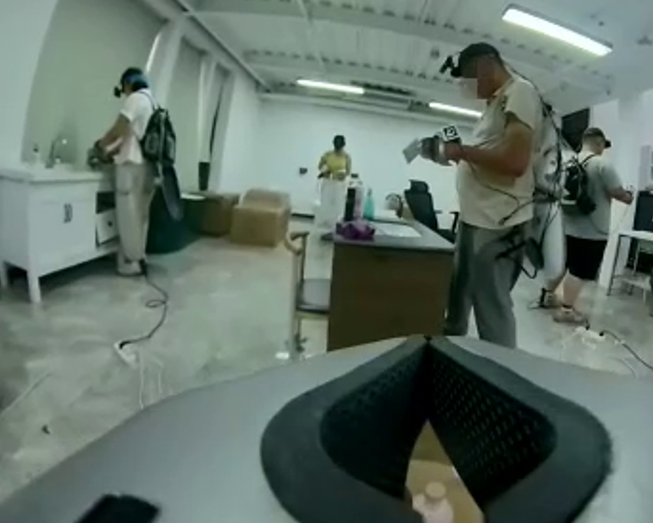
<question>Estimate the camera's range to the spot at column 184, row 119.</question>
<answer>3.58 meters from the camera.</answer>
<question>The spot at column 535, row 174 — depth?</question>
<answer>Roughly 0.93 meters from the viewpoint.</answer>
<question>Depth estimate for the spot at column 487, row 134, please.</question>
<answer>The camera is 0.97 meters from the spot at column 487, row 134.</answer>
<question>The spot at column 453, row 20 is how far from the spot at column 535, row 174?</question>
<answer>Around 2.54 meters.</answer>
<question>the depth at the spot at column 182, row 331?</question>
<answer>The camera is 1.74 meters from the spot at column 182, row 331.</answer>
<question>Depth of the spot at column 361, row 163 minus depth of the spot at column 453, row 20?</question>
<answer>My estimate is 2.46 meters.</answer>
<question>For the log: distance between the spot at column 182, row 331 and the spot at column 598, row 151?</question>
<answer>About 3.17 meters.</answer>
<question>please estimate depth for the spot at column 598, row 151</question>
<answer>I'd estimate 1.46 meters.</answer>
